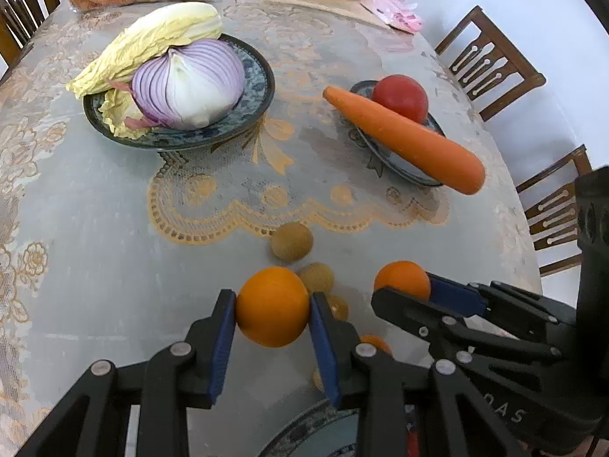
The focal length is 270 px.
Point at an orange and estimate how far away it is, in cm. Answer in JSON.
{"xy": [272, 310], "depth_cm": 10.6}
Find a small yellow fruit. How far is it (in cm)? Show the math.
Pixel: (292, 241)
Opposite edges: (277, 256), (306, 226)
Span in pixels = √((306 - 277)² + (256 - 226)²) = 42 px
Real span ≈ 2.8 cm
Depth = focal length · real span / span in pixels = 270 · 2.8 / 42 = 18.0 cm
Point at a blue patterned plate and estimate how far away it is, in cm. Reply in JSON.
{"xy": [257, 94], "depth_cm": 22.3}
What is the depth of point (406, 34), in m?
0.432
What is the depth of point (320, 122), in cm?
24.6
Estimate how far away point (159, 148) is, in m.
0.174
